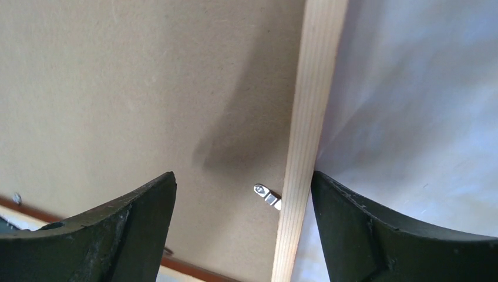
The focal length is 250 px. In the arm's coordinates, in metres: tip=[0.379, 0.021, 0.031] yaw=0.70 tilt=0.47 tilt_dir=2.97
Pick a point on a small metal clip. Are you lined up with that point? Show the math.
Small metal clip: pixel (272, 198)
Where the gripper would land: (249, 165)
Error right in the image ≈ 0.017 m
Error up in the image ≈ -0.021 m
Image right, in the arm's axes = (cos(yaw), sin(yaw)) = (cos(0.70), sin(0.70)) = (0.765, 0.644)
Image up, in the arm's axes = (-sin(yaw), cos(yaw)) = (-0.644, 0.765)
Move = error right × image right + error up × image up = 0.017 × (0.765, 0.644) + (-0.021) × (-0.644, 0.765) = (0.027, -0.005) m
Target = tip + move = (0.379, 0.021) + (0.027, -0.005) = (0.406, 0.016) m
Length of the move = √(0.027² + (-0.005)²) = 0.027 m
Lined up (within 0.02 m)? 0.027 ≥ 0.02, so no
